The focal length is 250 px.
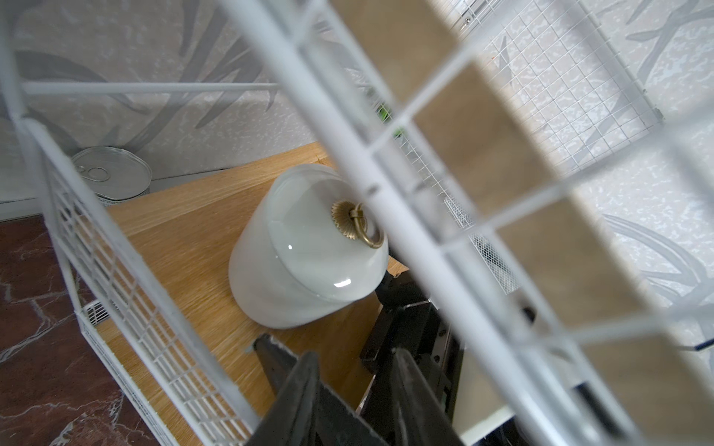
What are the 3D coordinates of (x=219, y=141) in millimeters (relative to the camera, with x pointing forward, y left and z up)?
(431, 234, 130)

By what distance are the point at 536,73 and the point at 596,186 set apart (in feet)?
0.818

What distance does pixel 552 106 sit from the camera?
524 millimetres

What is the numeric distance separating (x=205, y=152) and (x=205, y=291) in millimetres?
359

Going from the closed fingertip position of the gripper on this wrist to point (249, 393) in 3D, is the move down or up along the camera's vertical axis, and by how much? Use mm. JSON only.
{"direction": "down", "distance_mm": 41}

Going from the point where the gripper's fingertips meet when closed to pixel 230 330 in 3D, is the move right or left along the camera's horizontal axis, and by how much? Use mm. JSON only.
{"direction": "left", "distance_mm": 76}

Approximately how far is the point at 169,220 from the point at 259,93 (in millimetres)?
299

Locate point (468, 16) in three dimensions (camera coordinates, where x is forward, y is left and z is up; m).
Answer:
(0.534, -0.242, 0.411)

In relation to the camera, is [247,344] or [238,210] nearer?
[247,344]

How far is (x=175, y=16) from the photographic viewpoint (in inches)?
9.77

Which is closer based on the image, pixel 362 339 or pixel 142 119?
pixel 362 339

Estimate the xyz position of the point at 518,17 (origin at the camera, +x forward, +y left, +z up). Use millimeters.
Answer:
(508, -332, 390)

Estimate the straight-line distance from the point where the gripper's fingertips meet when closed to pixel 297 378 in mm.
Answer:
25

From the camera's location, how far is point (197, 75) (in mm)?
312

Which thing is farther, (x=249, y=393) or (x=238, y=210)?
(x=238, y=210)

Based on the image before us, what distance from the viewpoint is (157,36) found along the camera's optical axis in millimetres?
252

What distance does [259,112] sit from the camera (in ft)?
1.411

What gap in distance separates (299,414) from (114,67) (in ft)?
1.158

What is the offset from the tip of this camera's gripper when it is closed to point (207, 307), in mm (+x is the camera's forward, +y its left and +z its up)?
(55, 89, 2)

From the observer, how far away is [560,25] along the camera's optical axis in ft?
1.584

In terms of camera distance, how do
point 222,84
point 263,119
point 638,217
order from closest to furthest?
point 222,84 → point 263,119 → point 638,217

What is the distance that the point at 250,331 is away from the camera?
0.516 feet

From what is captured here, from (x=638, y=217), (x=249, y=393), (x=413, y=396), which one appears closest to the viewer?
(x=413, y=396)

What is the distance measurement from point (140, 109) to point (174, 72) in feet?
0.203

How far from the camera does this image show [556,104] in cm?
52.1

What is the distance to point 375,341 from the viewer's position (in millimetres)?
188

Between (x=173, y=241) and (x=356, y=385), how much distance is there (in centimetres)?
15.5
